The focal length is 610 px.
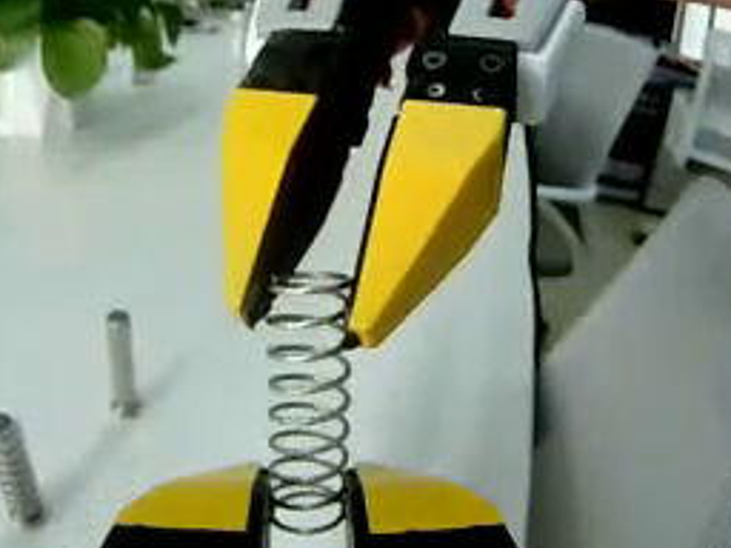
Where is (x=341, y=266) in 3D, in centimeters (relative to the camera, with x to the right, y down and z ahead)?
(-1.8, -0.5, 45.3)

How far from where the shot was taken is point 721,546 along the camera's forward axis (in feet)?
0.641

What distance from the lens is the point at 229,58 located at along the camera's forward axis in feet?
3.867

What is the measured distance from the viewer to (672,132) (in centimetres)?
227.0

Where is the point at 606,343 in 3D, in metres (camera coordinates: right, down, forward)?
(0.140, 0.042, 0.330)

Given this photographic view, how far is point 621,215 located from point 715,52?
988 mm

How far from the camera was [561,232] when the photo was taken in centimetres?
140.4

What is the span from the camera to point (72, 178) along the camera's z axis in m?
0.528

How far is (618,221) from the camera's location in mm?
2616

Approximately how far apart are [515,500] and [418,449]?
56 millimetres

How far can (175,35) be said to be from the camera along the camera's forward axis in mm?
693

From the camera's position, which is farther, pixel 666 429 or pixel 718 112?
pixel 718 112

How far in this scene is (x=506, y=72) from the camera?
0.115 m

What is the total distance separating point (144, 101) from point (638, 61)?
3.516ft

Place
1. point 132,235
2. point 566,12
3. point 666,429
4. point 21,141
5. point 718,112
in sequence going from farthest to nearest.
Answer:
1. point 718,112
2. point 21,141
3. point 132,235
4. point 666,429
5. point 566,12

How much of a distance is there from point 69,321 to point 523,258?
0.365m

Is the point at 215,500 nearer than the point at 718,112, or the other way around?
the point at 215,500
